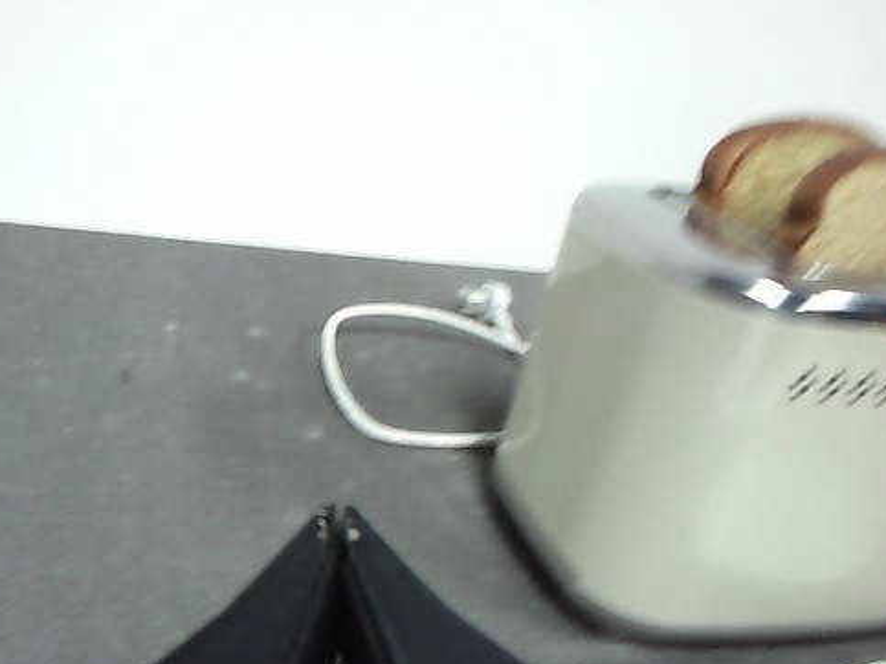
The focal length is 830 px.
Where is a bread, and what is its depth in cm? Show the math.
Position in the image: (753, 171)
Opposite edges: (717, 212), (822, 121)
Size in the image = sqrt((822 - 717)**2 + (212 - 121)**2) = 139 px
True size ~ 6.8 cm
Distance = focal length * true size / size in the image = 830 * 6.8 / 139 = 40.6 cm
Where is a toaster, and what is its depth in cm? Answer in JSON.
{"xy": [703, 452], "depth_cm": 33.8}
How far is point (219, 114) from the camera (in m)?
0.756
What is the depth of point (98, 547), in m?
0.395
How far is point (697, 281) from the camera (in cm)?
32.2
